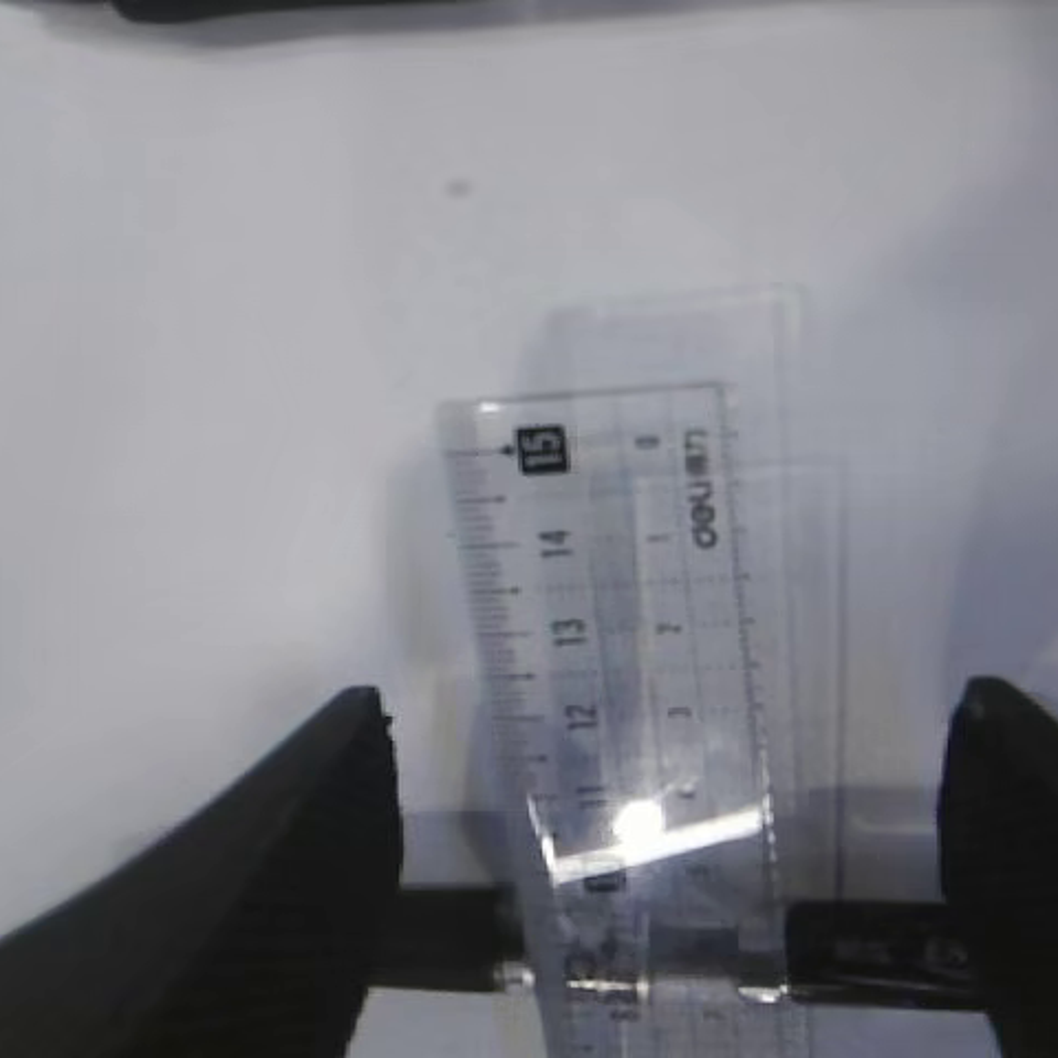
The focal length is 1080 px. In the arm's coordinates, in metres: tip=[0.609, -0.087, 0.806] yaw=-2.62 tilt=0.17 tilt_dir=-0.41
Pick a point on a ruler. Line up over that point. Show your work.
Ruler: at (624, 662)
Spot straight below the gripper: (661, 713)
Offset right in the image ~ -0.003 m
Offset up in the image ~ 0.009 m
Image right, in the arm's axes = (cos(yaw), sin(yaw)) = (cos(-2.62), sin(-2.62)) = (-0.867, -0.498)
Image up, in the arm's axes = (-sin(yaw), cos(yaw)) = (0.498, -0.867)
Move = offset right * image right + offset up * image up = -0.003 * (-0.867, -0.498) + 0.009 * (0.498, -0.867) = (0.007, -0.006) m
Target = tip + move = (0.609, -0.087) + (0.007, -0.006) = (0.616, -0.093) m
Distance to move = sqrt(0.007**2 + (-0.006)**2) = 0.009 m
Lined up before the move (within 0.02 m)? 0.009 < 0.02, so yes
